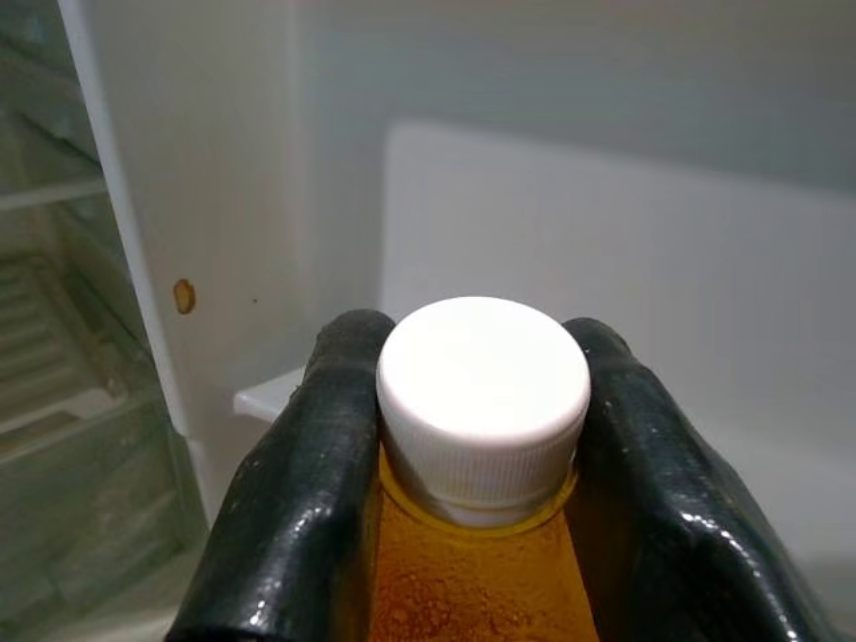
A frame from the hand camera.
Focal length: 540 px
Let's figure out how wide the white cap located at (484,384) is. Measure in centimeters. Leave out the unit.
2.6

